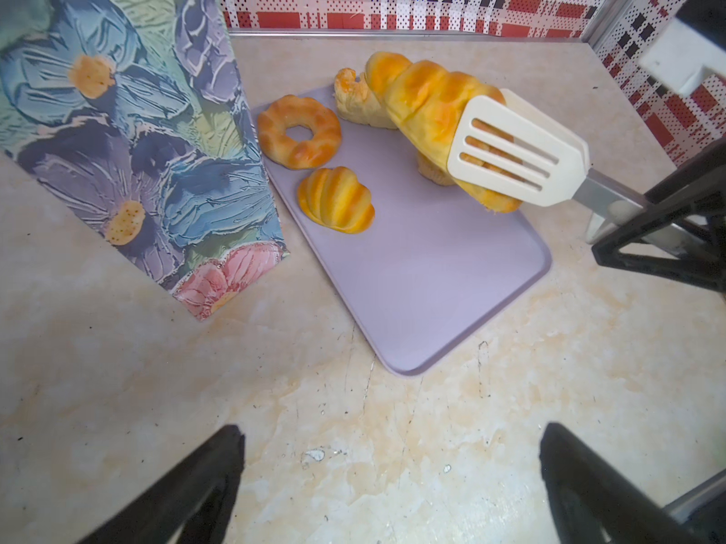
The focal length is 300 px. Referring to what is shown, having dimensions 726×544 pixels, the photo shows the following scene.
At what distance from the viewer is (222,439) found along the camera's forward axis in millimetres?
94

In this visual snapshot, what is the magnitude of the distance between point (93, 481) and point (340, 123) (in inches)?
16.99

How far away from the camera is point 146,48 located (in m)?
0.145

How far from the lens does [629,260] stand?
0.183m

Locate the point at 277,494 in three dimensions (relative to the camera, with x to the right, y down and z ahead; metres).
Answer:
(-0.072, 0.179, 0.273)

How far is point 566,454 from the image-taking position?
0.076 meters

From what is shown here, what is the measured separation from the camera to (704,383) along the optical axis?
0.348m

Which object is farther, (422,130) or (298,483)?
(298,483)

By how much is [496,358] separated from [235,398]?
0.271 metres

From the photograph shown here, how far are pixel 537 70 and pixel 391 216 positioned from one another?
0.448 metres

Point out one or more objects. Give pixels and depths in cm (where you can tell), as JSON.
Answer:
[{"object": "ring doughnut", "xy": [299, 132]}, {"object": "twisted loaf", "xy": [425, 108], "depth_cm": 20.7}]

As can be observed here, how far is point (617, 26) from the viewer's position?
59.9 centimetres

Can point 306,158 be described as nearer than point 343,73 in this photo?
Yes

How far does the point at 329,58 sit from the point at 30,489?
560 millimetres

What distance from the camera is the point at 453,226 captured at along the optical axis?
1.281 feet

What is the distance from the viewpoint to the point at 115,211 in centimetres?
18.1

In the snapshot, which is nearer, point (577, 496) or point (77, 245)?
point (577, 496)

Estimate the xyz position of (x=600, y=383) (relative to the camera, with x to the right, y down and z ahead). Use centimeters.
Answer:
(28.0, 12.3, 33.5)
